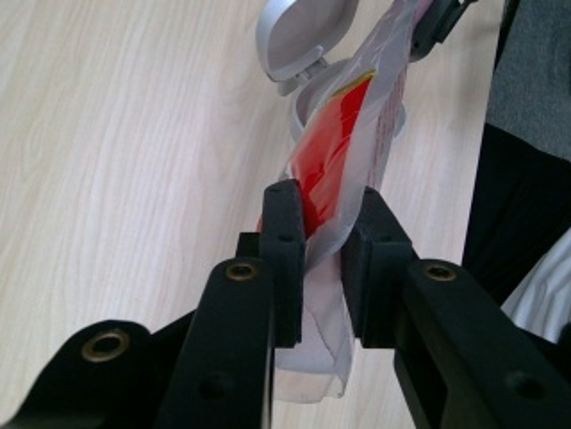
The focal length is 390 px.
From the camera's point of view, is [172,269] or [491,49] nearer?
[172,269]

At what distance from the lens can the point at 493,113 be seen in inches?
38.16

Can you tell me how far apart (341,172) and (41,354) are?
0.379 m

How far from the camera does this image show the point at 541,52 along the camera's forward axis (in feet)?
3.257

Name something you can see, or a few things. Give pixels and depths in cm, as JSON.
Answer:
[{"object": "pouch", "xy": [334, 168], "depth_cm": 9.5}]

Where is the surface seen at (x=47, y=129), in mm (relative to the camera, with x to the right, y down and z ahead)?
(-235, -84, 384)

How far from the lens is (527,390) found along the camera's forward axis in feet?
0.168

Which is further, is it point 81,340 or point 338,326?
point 338,326

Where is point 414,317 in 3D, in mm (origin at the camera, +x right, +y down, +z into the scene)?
(24, 19, 72)

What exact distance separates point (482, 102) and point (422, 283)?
0.380 meters

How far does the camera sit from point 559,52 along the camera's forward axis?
993 mm

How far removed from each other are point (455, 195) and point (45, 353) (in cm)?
41.2

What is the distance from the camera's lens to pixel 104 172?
0.378 m

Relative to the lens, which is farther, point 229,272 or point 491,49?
point 491,49

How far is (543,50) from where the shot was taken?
99.3 centimetres

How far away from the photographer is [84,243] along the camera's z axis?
369 mm

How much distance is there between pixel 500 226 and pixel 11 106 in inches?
21.12

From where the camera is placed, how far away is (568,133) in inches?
37.94
